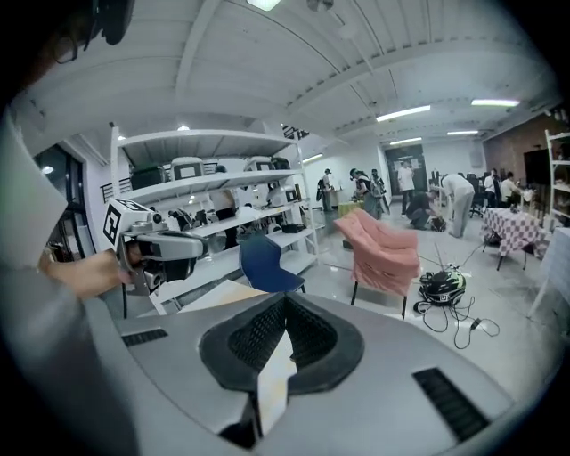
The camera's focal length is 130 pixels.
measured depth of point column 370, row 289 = 4.4 feet
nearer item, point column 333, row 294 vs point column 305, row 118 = Point column 333, row 294
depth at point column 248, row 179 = 5.0 feet
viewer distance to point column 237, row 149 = 5.0 feet
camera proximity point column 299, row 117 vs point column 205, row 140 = Point column 205, row 140
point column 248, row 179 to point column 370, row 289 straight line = 6.4 feet
